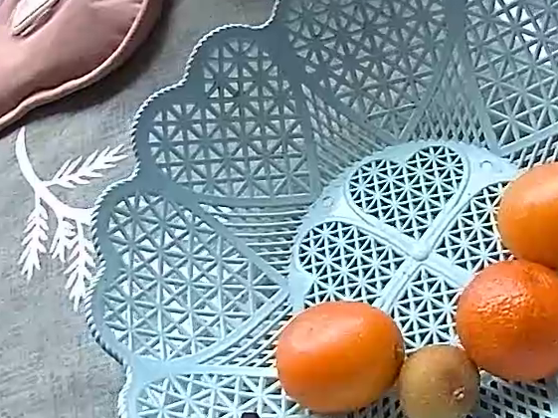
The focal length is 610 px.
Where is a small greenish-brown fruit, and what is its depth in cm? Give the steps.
Pixel: (438, 387)
Endpoints: (397, 387), (478, 387)
Apparent size = 478 - 397 = 81 px
True size: about 2.5 cm
Distance from the camera = focal length * true size / apparent size = 610 * 2.5 / 81 = 18.8 cm
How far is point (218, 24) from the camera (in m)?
0.310
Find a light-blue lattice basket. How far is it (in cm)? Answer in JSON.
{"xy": [332, 148], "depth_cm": 25.3}
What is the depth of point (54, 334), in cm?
26.3
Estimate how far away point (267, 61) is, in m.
0.240
